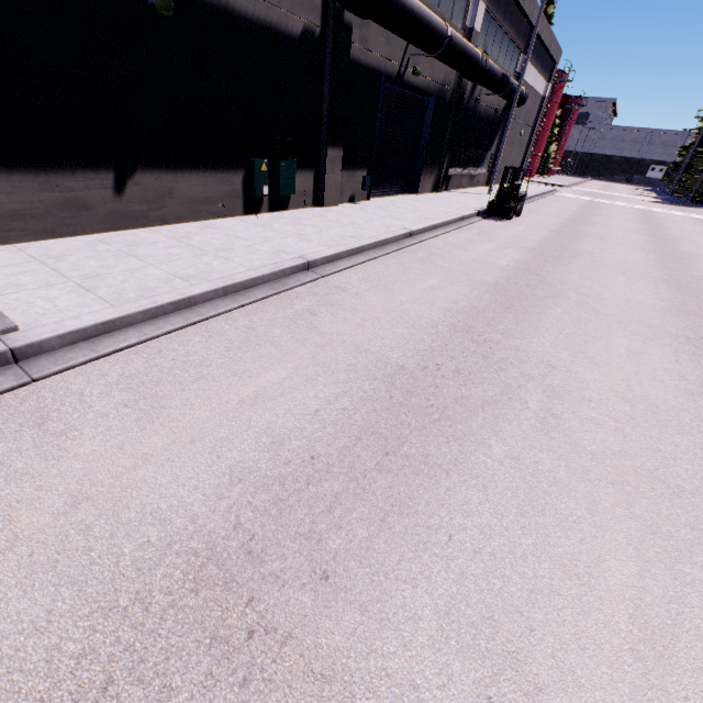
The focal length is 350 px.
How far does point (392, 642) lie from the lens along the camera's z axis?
86.4 inches

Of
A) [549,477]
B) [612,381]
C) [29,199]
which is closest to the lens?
[549,477]

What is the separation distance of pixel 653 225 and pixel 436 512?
1045 inches

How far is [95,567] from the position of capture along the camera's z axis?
2367 millimetres

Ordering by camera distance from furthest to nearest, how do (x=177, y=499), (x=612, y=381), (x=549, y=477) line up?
(x=612, y=381) → (x=549, y=477) → (x=177, y=499)

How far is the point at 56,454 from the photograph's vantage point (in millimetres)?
3088

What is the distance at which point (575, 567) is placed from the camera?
8.94ft

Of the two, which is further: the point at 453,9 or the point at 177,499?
the point at 453,9

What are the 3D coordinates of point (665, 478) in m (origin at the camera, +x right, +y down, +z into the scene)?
(3.23, 1.31, 3.62)

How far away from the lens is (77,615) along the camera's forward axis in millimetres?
2135

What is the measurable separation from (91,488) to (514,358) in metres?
5.39

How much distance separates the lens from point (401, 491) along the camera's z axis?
124 inches

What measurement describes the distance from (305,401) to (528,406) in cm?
278

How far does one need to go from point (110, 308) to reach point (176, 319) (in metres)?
0.82

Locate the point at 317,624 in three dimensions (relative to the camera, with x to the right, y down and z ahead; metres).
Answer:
(-0.21, 1.73, 2.23)

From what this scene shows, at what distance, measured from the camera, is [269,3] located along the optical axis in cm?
877

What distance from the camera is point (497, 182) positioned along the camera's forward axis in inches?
1243

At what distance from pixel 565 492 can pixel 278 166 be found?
1095 centimetres

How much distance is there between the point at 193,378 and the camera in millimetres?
4180

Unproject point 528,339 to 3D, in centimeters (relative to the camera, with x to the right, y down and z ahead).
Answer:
(305, -20, 604)

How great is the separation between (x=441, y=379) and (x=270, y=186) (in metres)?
9.07

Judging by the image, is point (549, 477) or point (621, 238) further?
point (621, 238)

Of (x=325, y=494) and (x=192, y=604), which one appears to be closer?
(x=192, y=604)
